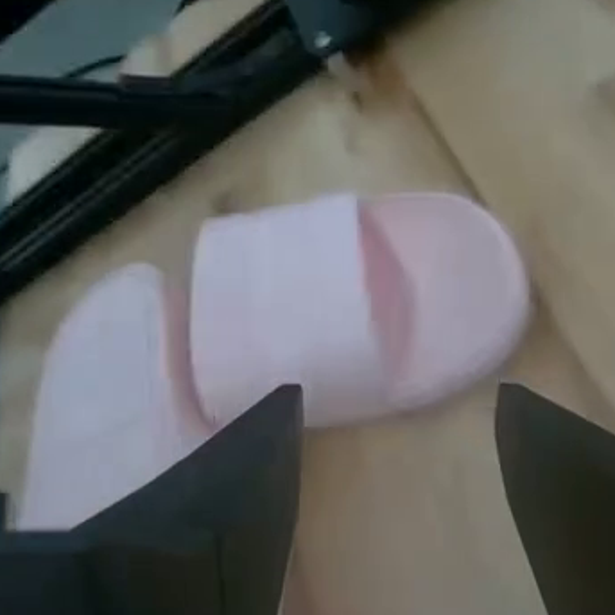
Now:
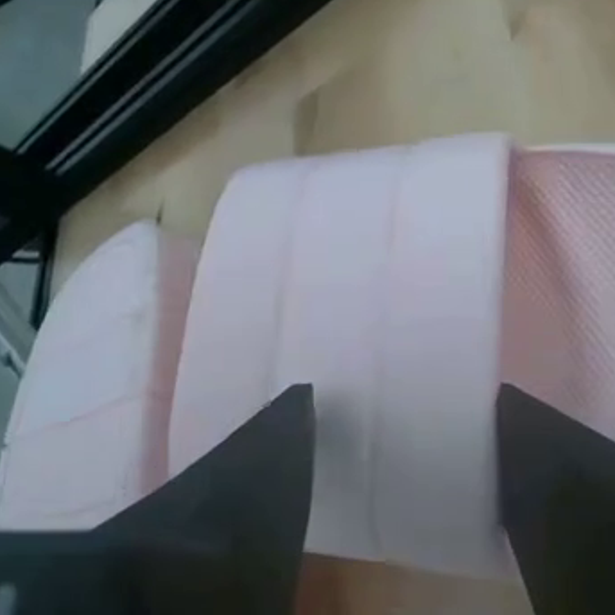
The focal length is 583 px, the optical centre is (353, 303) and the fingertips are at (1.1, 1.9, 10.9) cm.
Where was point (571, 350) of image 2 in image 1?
[402, 302]
